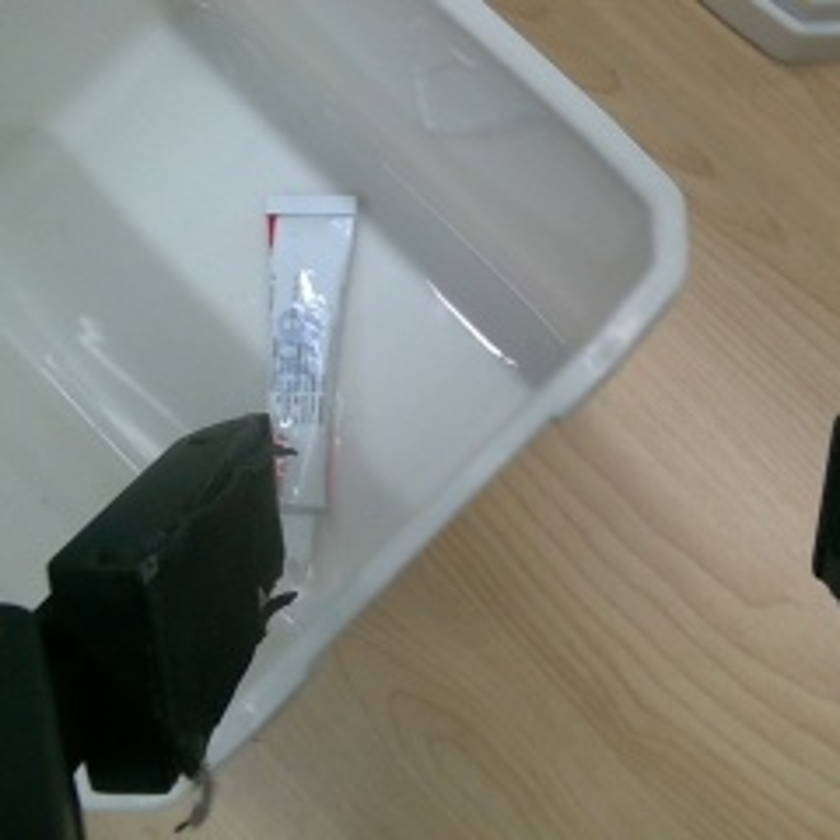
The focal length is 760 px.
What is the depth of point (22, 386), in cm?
28.0
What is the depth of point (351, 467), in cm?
28.1
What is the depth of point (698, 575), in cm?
27.5
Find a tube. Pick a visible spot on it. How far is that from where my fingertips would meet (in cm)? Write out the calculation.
Where the fingertips would meet: at (548, 463), depth ≈ 11.2 cm
Tube: at (309, 344), depth ≈ 28.3 cm
Forward = object depth - fingertip depth = 28.3 - 11.2 = 17.1 cm
Right of the fingertips ≈ -7.5 cm
Down from the fingertips ≈ -3.4 cm
Distance = sqrt(forward^2 + right^2 + down^2) = sqrt(17.1^2 + (-7.5)^2 + (-3.4)^2) = 19.0 cm
